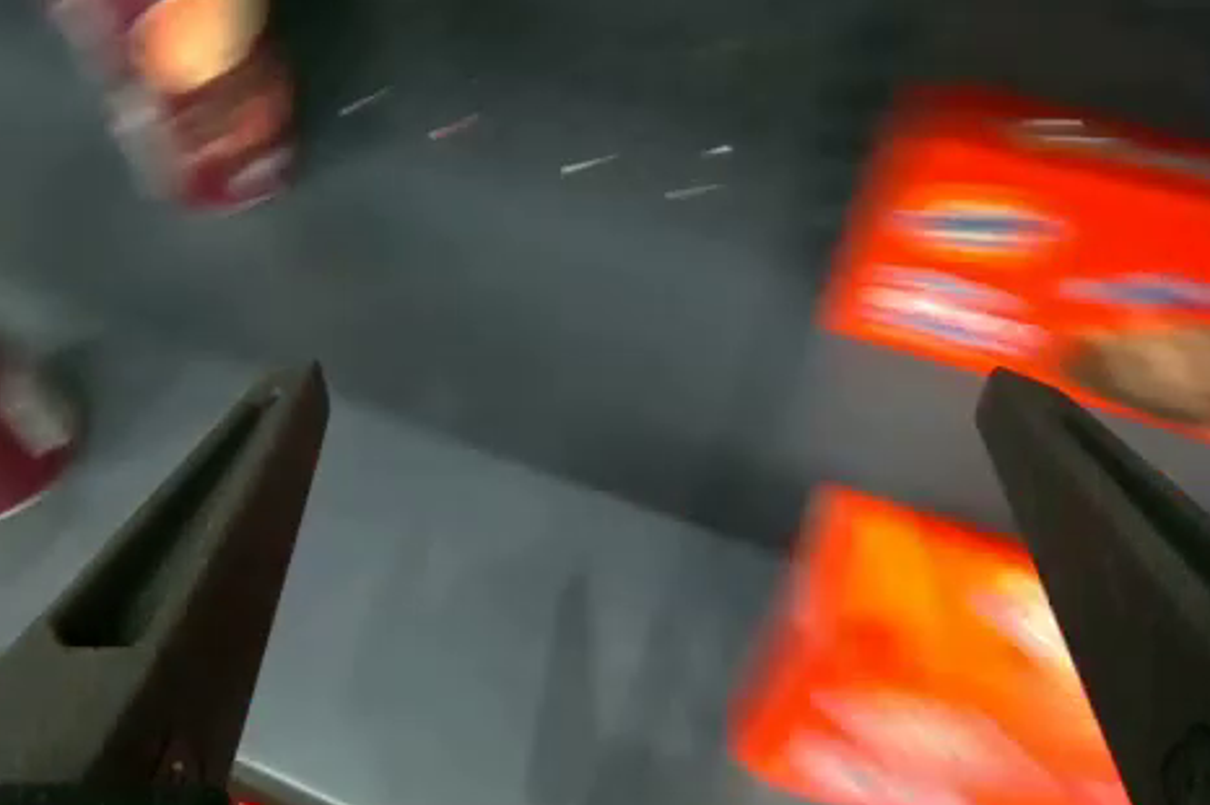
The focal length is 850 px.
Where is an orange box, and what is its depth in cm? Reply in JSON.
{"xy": [1193, 279], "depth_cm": 29.1}
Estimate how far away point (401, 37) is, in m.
0.407
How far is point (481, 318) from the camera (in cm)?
36.3
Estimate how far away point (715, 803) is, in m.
0.257
